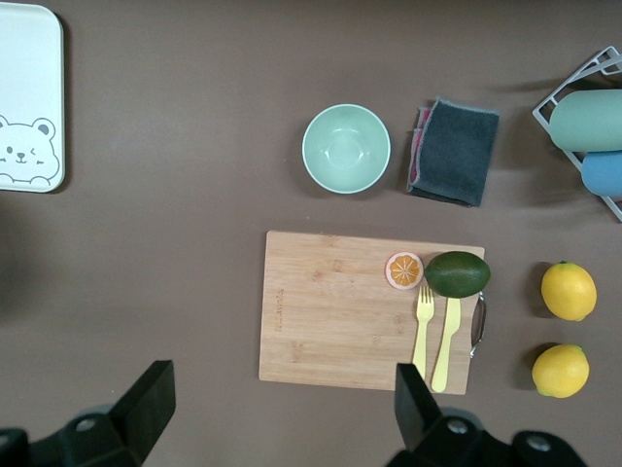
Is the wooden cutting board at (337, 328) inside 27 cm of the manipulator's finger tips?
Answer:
Nope.
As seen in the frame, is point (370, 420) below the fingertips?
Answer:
Yep.
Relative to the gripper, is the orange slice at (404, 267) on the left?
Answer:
Nope.
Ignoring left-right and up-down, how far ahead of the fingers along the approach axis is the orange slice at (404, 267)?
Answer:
Approximately 0.401 m.
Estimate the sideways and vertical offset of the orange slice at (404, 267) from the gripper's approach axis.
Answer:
Right: 0.152 m, down: 0.035 m.
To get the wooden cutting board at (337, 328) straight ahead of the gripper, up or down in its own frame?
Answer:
Down.
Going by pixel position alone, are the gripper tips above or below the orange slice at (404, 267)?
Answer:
Below.
